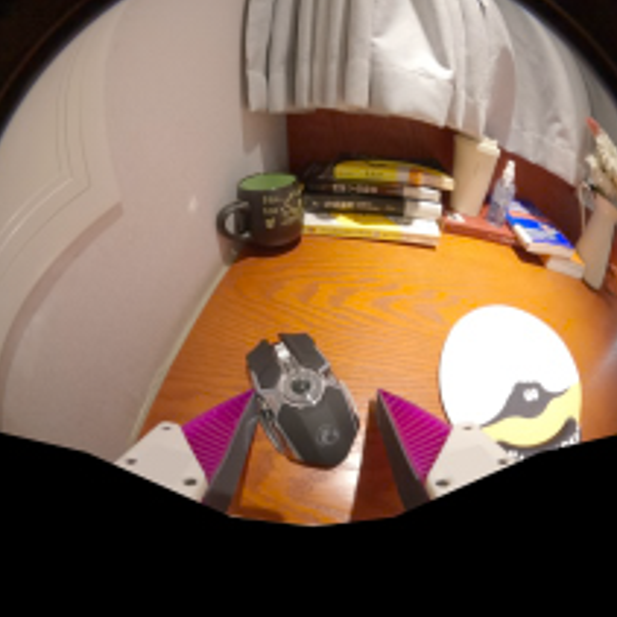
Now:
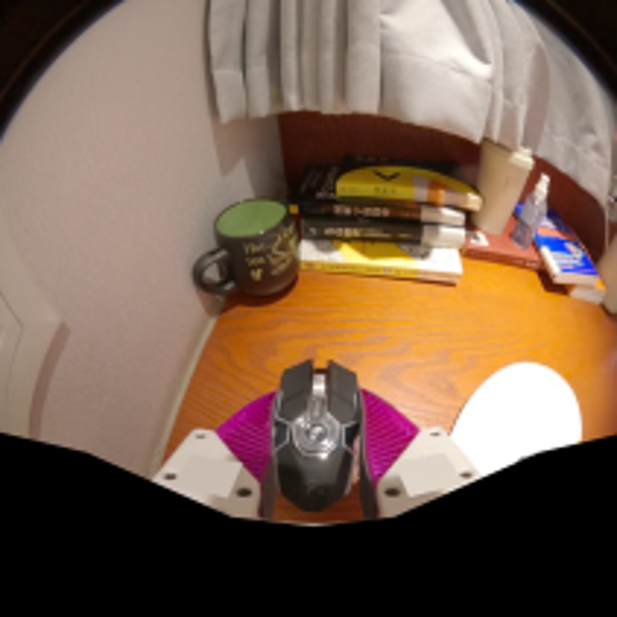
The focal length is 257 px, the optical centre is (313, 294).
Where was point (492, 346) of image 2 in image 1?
[471, 291]
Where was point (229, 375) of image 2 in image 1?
[240, 304]
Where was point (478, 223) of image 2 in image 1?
[455, 206]
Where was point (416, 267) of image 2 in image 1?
[400, 230]
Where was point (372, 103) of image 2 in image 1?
[363, 101]
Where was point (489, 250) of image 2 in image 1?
[465, 224]
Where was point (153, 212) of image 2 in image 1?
[198, 159]
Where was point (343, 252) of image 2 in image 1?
[339, 220]
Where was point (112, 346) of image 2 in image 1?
[150, 245]
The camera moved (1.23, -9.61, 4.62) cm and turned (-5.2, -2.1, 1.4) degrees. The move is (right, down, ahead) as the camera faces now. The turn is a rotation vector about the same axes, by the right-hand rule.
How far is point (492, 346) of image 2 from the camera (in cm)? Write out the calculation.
Same point in image 1: (471, 291)
Lens distortion: too large to triangulate
Depth by eye ≈ 23.9 cm
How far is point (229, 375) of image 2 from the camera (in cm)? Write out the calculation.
Same point in image 1: (240, 304)
Lens distortion: too large to triangulate
Depth by eye ≈ 24.6 cm
